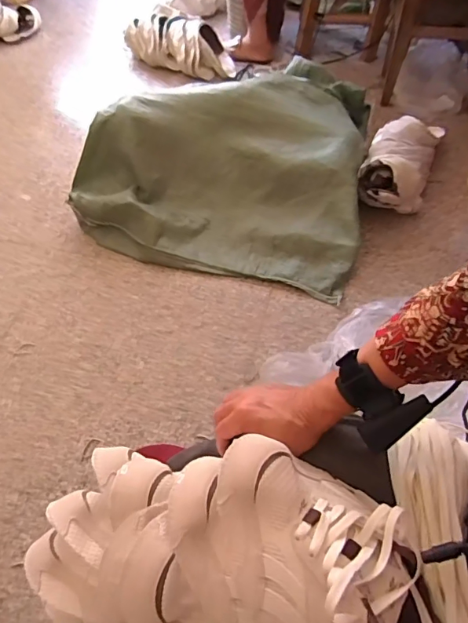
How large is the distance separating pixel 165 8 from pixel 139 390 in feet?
5.143

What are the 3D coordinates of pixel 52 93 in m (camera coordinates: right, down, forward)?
(-0.669, -0.802, 1.687)

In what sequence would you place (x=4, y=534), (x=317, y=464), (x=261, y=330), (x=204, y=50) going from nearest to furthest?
(x=317, y=464), (x=4, y=534), (x=261, y=330), (x=204, y=50)

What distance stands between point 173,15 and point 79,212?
103.7 centimetres

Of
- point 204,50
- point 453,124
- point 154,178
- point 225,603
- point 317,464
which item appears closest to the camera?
point 225,603

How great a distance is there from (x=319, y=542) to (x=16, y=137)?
1.610 m

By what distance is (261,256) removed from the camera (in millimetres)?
1188

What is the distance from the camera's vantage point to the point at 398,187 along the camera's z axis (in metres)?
1.144

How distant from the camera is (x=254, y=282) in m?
1.143

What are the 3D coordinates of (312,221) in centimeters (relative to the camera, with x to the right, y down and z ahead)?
(20.1, -22.8, 116.4)

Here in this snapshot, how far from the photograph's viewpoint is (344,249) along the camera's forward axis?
1.138 metres

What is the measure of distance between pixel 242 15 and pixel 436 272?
1344 millimetres

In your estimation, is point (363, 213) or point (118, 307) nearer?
point (118, 307)

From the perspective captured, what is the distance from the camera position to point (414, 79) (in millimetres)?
1538

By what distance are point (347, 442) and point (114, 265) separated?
0.886 m

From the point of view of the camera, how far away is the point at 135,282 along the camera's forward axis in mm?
1158

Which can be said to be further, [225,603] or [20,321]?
[20,321]

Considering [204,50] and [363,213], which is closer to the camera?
[363,213]

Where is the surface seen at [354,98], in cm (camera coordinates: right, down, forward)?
(36.8, -65.1, 140.0)

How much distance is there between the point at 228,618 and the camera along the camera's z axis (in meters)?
0.359

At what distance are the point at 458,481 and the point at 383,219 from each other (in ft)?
3.059

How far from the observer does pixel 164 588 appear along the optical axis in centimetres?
36.3

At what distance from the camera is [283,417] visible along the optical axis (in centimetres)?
44.4
